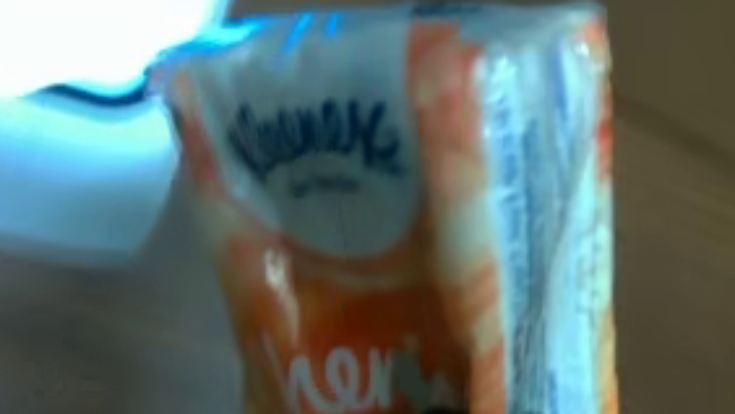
Along the camera's viewing axis, the point at x=126, y=180 is 231 mm out.
Along the camera's viewing axis, the point at x=540, y=384 is 94 mm out.
Along the camera's viewing axis, the point at x=718, y=48 is 312 mm out.
Along the camera's viewing axis, the point at x=84, y=365 is 259 mm out.
Along the camera's viewing axis, the point at x=53, y=264 is 262 mm out.
Along the camera's viewing axis, the point at x=353, y=342 is 101 mm out.
The point at x=718, y=48 and the point at x=84, y=365 are 247 mm apart.
Relative to the camera, the point at x=381, y=412 sits at a depth of 102 mm.
